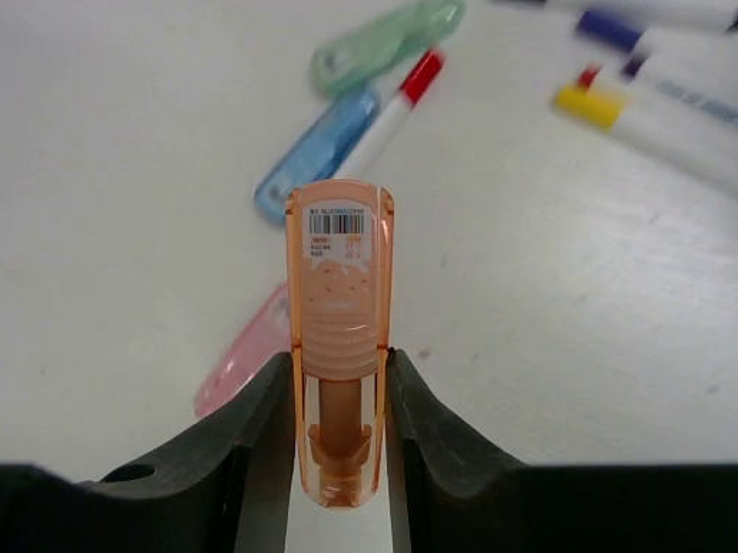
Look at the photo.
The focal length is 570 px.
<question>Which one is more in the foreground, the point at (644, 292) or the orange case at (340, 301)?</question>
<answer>orange case at (340, 301)</answer>
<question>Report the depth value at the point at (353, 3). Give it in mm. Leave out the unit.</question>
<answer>317</answer>
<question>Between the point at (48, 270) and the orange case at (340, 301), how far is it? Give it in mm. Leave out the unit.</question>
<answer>251</answer>
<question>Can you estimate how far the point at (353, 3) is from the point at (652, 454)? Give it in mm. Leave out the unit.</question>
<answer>277</answer>
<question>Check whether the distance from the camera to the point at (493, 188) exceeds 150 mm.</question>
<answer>Yep.</answer>
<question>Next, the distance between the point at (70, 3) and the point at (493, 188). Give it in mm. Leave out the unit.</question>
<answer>292</answer>
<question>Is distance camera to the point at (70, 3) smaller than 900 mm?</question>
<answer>Yep.</answer>
